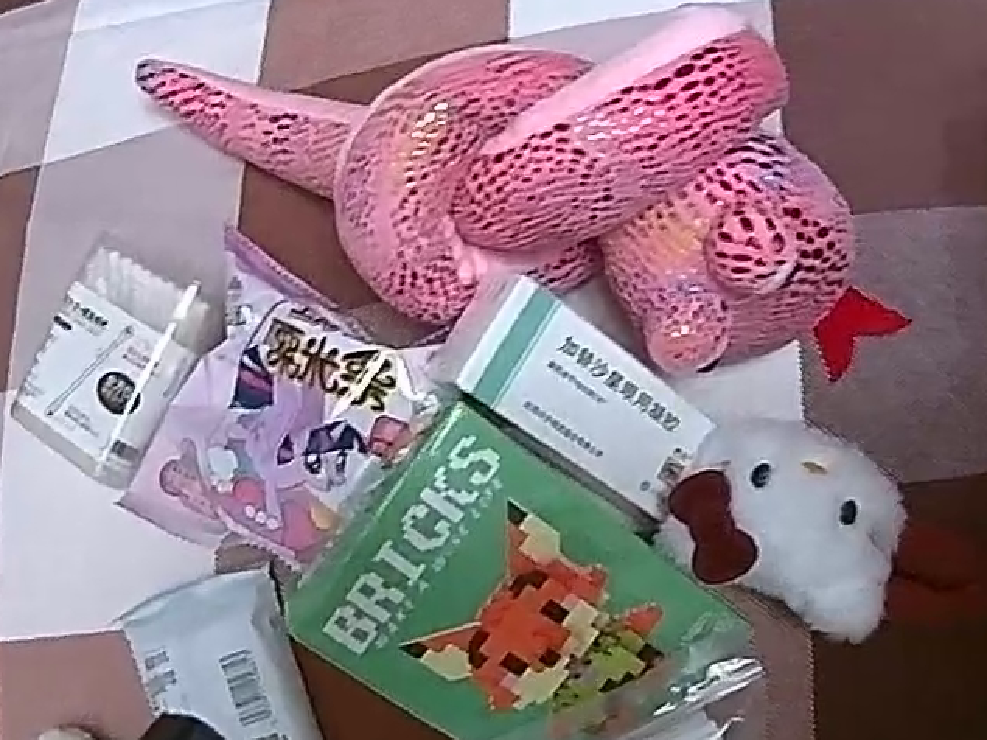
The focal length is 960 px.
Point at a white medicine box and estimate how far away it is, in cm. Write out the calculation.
Pixel: (586, 394)
Endpoints: (468, 317), (682, 471)
Apparent size = sqrt((682 - 468)^2 + (471 - 317)^2) = 264 px
Physical size: about 8.4 cm
Distance = focal length * physical size / apparent size = 960 * 8.4 / 264 = 30.5 cm
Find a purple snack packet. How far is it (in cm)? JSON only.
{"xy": [283, 409], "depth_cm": 29.3}
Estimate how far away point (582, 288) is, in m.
0.320
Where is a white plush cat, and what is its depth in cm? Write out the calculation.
Pixel: (804, 518)
Endpoints: (785, 613), (865, 453)
Apparent size = sqrt((865 - 785)^2 + (613 - 453)^2) = 179 px
Physical size: about 5.6 cm
Distance = focal length * physical size / apparent size = 960 * 5.6 / 179 = 30.0 cm
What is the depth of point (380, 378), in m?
0.288
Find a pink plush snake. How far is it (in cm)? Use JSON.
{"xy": [563, 176], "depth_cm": 25.4}
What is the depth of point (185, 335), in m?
0.312
